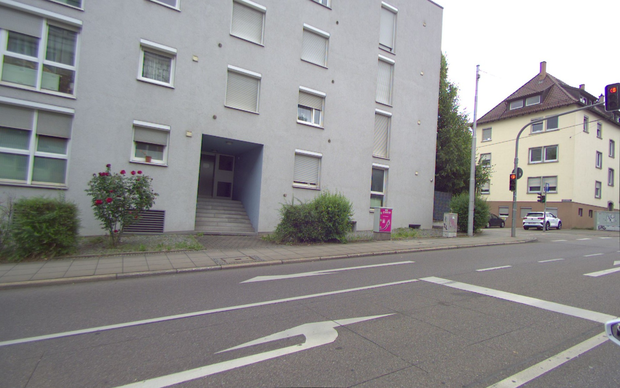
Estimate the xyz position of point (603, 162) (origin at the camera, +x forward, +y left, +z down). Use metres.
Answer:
(33.42, -30.61, -3.45)

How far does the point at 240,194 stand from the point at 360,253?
7.40 metres

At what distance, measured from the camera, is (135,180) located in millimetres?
8945

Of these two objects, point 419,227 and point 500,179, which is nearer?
point 419,227

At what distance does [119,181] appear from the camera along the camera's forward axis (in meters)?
8.81

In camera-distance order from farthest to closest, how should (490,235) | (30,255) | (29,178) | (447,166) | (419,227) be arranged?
(447,166)
(419,227)
(490,235)
(29,178)
(30,255)

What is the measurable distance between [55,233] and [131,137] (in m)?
4.26

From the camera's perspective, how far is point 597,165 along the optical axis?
3237cm

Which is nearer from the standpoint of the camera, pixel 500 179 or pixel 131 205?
pixel 131 205

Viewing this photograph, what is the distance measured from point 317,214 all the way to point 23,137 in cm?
935

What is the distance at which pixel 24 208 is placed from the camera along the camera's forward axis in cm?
748

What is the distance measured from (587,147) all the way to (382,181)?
27564mm

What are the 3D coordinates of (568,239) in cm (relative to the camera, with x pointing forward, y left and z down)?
(1511, -1216, 199)

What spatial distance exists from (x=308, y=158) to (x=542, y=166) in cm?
2826

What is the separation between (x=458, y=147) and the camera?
1970cm

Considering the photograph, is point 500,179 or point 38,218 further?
point 500,179

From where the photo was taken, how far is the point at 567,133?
97.3 ft

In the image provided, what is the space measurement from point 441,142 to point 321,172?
948cm

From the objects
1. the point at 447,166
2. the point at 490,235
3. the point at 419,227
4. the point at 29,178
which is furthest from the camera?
the point at 447,166

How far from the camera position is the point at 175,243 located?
32.1 ft

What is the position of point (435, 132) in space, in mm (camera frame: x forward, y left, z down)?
(20030, -7745, -3843)

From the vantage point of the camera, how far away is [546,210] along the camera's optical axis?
30541 mm

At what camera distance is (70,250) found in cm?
815
